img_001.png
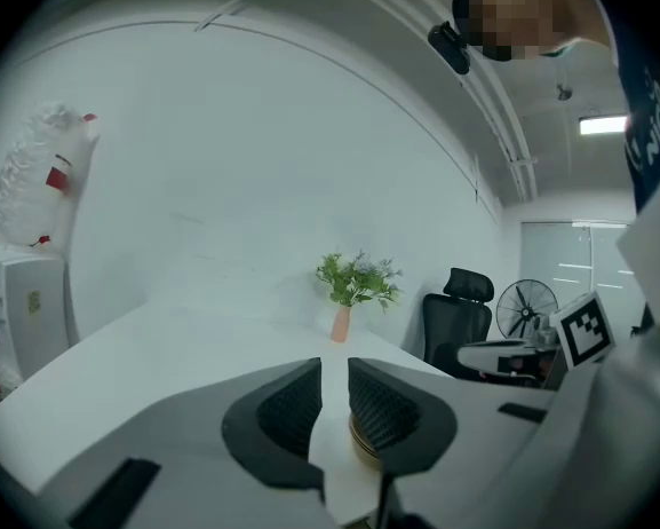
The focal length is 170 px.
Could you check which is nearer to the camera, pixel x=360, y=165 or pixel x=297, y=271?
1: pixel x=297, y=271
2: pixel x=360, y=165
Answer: 1
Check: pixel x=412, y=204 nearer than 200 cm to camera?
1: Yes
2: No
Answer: 1
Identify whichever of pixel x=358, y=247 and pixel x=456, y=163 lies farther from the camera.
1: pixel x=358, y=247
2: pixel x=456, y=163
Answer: 2
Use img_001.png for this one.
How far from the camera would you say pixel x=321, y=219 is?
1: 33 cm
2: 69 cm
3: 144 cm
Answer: 2
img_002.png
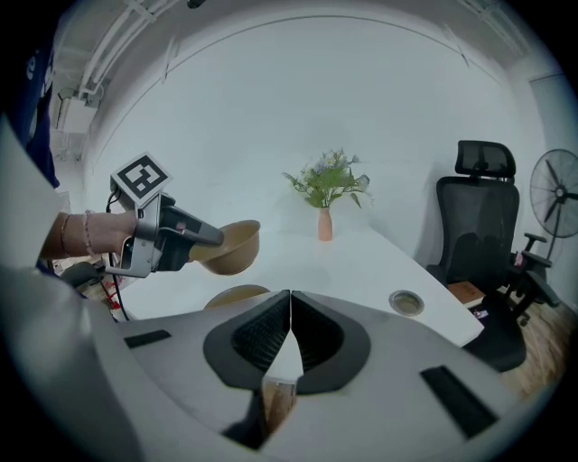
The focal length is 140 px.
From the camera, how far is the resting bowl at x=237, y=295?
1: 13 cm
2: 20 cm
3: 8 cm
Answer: 2
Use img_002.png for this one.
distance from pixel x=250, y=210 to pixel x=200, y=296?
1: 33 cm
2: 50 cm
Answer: 2
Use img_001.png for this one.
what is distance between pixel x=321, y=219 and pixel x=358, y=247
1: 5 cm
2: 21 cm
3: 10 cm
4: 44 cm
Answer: 2
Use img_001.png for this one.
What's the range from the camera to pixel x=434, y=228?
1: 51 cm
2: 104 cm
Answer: 2
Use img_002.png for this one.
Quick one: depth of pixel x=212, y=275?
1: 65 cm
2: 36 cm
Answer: 2
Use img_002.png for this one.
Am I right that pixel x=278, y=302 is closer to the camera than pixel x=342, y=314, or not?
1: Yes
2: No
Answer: 2
